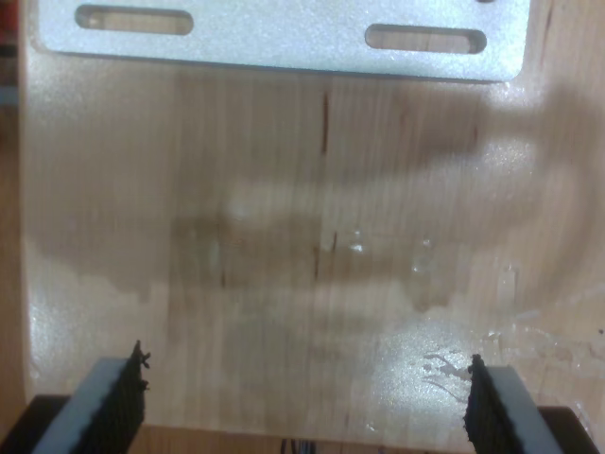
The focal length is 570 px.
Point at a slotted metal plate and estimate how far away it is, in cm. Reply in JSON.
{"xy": [285, 39], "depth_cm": 16.5}
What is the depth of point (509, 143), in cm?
17.3
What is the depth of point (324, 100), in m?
0.17
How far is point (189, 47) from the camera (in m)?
0.17
